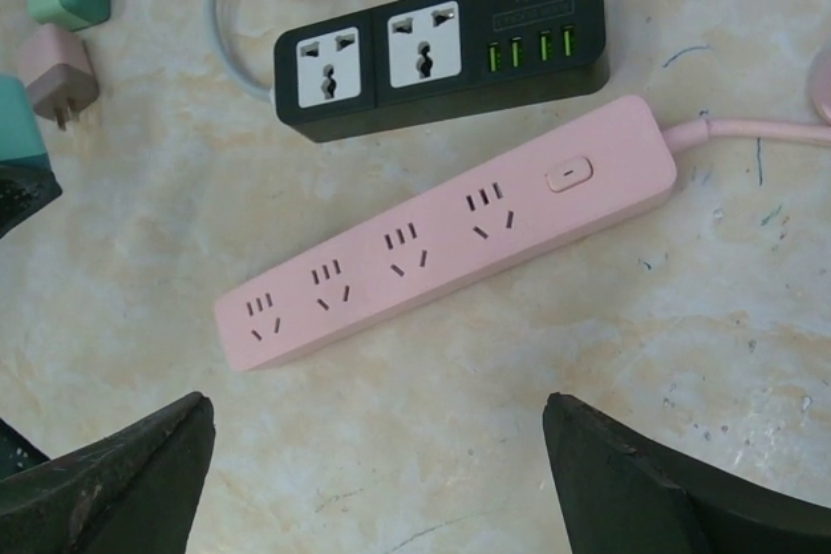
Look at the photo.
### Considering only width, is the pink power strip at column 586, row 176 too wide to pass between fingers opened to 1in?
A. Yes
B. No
A.

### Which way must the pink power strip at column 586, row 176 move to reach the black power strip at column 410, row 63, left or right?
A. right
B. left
B.

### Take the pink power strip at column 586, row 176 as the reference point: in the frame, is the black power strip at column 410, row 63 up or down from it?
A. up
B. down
A.

